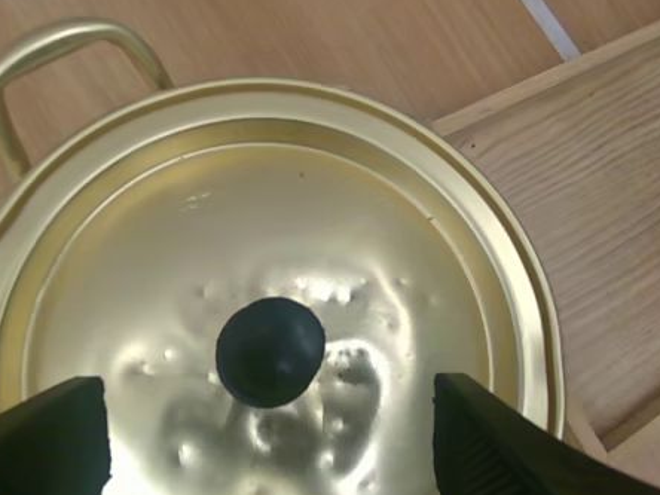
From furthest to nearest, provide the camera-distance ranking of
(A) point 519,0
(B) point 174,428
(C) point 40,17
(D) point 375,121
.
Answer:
(A) point 519,0, (C) point 40,17, (D) point 375,121, (B) point 174,428

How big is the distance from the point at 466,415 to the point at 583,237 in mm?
200

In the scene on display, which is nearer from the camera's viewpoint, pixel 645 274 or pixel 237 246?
pixel 237 246

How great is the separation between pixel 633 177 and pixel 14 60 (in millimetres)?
269

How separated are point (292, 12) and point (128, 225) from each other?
0.164 metres

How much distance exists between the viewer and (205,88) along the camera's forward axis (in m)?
0.177

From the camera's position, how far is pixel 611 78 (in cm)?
29.8

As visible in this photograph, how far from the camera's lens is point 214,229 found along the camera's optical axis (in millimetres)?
172

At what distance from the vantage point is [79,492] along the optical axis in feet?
0.334

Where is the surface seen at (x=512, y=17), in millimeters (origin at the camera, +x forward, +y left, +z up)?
(309, -98, 123)

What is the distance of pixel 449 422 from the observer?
0.105 meters

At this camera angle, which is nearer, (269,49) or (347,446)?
(347,446)

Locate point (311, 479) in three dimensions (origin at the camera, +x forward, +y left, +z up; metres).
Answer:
(0.152, 0.005, -0.061)

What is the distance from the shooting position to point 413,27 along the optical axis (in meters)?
0.295

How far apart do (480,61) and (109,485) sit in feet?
0.836

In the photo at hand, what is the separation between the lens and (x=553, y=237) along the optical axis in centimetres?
26.6

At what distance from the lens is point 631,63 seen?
0.303m

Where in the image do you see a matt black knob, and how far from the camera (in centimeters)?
(271,350), 13.5 centimeters
